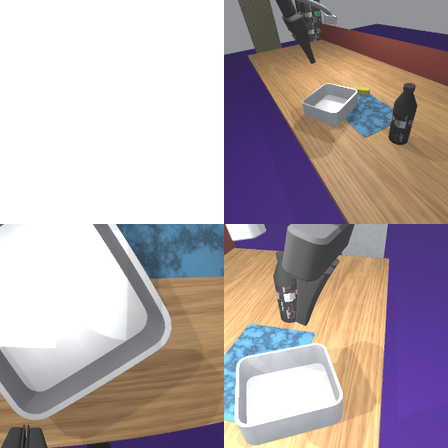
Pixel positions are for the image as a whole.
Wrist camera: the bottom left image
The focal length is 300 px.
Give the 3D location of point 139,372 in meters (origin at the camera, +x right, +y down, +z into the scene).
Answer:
(0.033, 0.043, 0.359)

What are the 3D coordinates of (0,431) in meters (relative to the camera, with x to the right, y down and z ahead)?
(-0.136, 0.120, 0.345)

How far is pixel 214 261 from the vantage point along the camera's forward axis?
1.140 feet

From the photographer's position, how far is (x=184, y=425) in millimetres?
386

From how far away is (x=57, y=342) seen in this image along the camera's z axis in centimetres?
33.1

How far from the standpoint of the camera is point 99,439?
1.210 ft

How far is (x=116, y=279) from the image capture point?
1.077 feet

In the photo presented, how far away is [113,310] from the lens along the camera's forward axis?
33.4cm

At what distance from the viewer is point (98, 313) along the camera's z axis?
0.332 metres

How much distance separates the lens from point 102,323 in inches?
13.19
